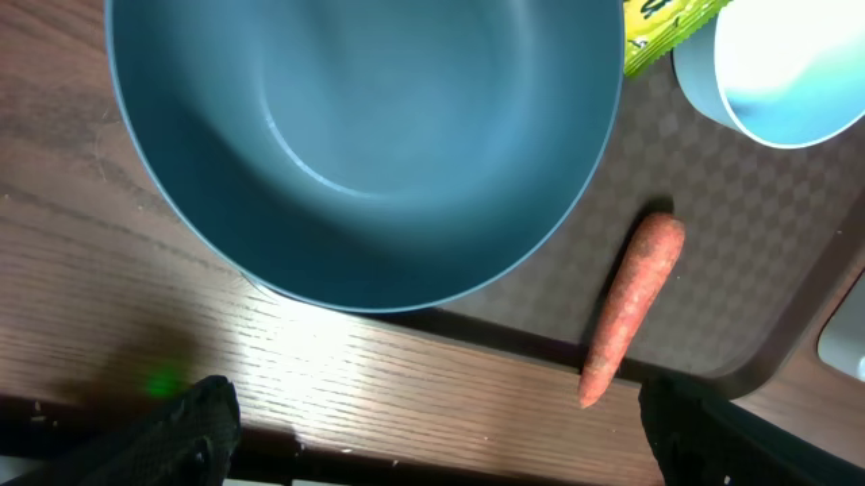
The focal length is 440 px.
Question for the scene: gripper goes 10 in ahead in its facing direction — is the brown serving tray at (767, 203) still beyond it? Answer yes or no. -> No.
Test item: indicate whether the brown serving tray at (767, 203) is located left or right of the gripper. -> Right.
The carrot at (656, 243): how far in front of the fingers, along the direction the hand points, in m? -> Approx. 0.163 m.
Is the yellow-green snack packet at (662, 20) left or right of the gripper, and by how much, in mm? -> 106 mm to the right.
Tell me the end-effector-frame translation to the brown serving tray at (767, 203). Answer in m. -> 0.226 m to the right, 0.034 m down and 0.209 m forward.
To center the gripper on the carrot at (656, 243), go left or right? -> Right.
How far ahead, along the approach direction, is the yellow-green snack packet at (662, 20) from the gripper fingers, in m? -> Approx. 0.157 m.
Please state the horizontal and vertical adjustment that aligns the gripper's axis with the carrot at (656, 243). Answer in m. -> 0.132 m to the right and 0.042 m down.
